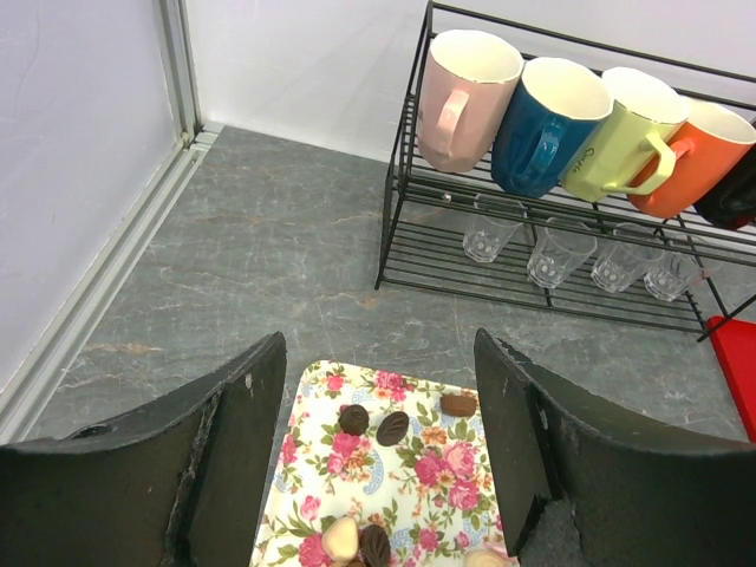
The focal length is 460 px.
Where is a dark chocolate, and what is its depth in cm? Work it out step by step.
Pixel: (395, 425)
Opposite edges: (379, 443), (407, 415)
Span in the image = √((407 - 379)² + (443 - 415)²) = 40 px
True span ≈ 3.6 cm
Distance from the camera = focal length × true span / span in the image = 460 × 3.6 / 40 = 41.4 cm
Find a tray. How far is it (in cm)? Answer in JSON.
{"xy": [427, 487], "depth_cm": 41.1}
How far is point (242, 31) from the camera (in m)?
0.599
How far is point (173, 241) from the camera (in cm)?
53.2
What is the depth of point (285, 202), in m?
0.605
